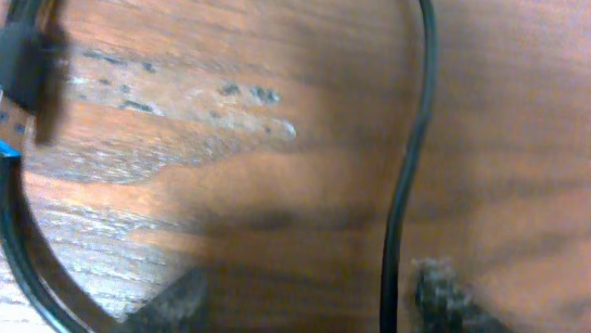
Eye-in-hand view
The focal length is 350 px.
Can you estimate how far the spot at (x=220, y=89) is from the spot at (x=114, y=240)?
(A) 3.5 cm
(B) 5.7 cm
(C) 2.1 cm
(B) 5.7 cm
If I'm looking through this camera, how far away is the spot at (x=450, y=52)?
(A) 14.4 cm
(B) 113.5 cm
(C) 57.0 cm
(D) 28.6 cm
(A) 14.4 cm
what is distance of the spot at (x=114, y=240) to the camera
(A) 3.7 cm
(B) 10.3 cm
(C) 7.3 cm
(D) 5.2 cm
(B) 10.3 cm
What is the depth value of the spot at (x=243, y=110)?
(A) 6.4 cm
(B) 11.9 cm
(B) 11.9 cm
